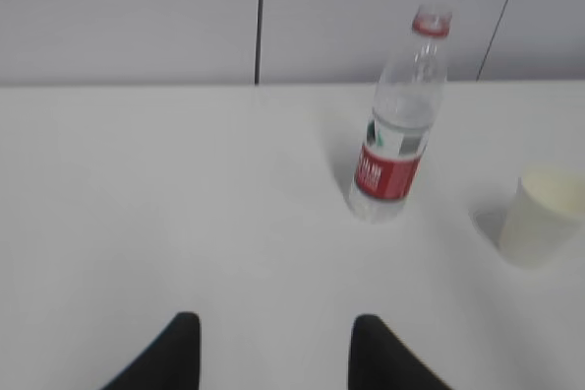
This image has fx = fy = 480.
Switching this landscape shot to portrait by rotating it 90 degrees to the right, is the bottle at (407, 98) above or below the cup at (548, 209)?
Above
If the bottle at (407, 98) and the cup at (548, 209) swapped places, on which side of the bottle at (407, 98) would the cup at (548, 209) then be in the image, left or right?
Left
If this picture were rotated 90 degrees clockwise, which of the bottle at (407, 98) or the cup at (548, 209) would be further left?
The cup
